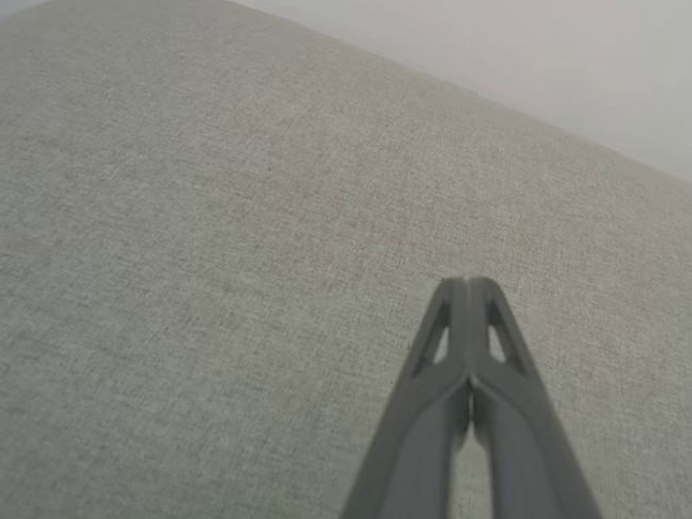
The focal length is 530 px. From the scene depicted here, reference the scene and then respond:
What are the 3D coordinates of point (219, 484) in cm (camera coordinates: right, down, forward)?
(-3.7, 6.8, 17.9)

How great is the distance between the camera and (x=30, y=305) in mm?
210

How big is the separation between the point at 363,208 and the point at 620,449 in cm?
16.1

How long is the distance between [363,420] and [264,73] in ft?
0.828

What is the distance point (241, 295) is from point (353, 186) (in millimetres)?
91

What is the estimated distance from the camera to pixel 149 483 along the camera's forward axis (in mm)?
178

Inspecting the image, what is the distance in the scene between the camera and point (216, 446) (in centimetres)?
18.6

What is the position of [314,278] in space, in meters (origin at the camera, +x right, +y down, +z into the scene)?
(-0.012, 0.008, 0.236)

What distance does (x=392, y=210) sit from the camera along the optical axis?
0.274m

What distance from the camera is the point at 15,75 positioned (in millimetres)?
316

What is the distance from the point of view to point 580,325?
23.7cm

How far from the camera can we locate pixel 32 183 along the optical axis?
0.828ft

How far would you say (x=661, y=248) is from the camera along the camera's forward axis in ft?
0.971

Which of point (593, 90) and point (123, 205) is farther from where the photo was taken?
point (593, 90)

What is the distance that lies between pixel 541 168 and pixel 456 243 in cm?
11.6

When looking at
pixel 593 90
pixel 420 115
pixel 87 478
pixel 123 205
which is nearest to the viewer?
pixel 87 478

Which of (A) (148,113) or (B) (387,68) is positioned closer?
(A) (148,113)

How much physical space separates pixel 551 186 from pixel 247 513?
250 mm

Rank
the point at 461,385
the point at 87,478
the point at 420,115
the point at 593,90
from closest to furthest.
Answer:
the point at 461,385 < the point at 87,478 < the point at 420,115 < the point at 593,90

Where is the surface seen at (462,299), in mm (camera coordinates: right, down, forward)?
(21, 7, 95)

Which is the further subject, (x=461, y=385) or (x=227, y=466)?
(x=227, y=466)

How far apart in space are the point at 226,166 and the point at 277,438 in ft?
0.469

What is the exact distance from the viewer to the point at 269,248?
0.244 m
